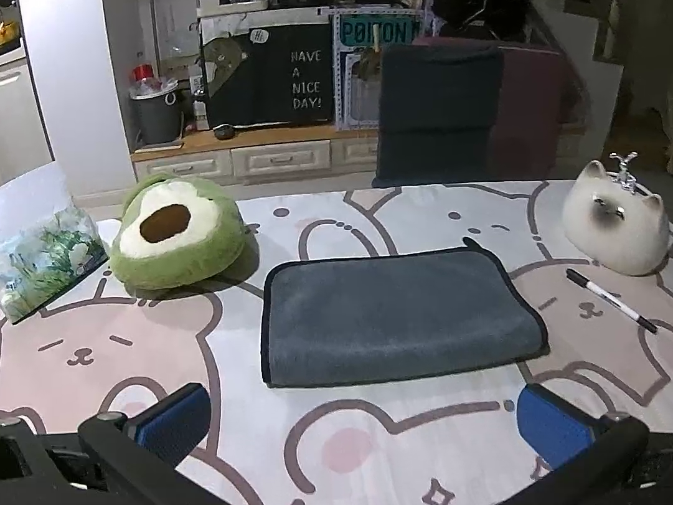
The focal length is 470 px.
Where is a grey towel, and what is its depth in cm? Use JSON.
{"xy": [396, 314], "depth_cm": 50.6}
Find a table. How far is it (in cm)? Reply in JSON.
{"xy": [396, 423], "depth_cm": 41.8}
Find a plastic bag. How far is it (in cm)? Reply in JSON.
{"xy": [34, 254], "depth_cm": 50.0}
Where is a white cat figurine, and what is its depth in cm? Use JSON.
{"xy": [614, 223], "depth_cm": 56.4}
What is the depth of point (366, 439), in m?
0.40
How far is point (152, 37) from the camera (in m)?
2.00
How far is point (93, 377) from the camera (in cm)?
43.9
